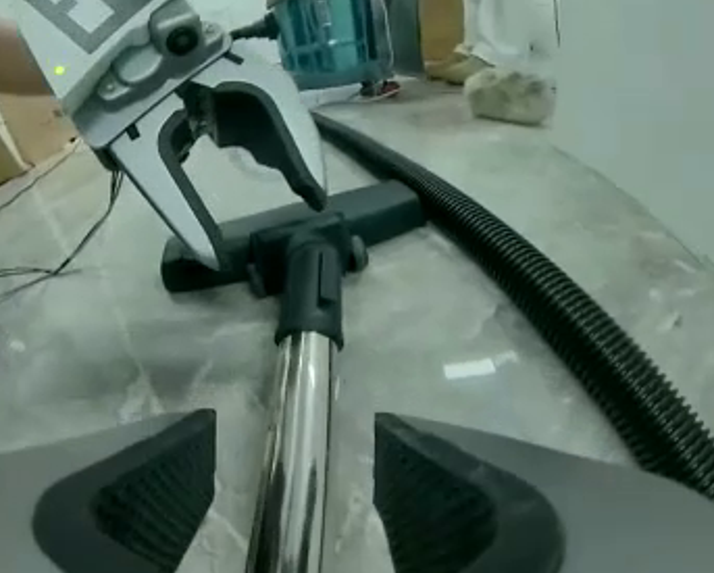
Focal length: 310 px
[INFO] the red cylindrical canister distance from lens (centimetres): Not in view
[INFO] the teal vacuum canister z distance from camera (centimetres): 65.5
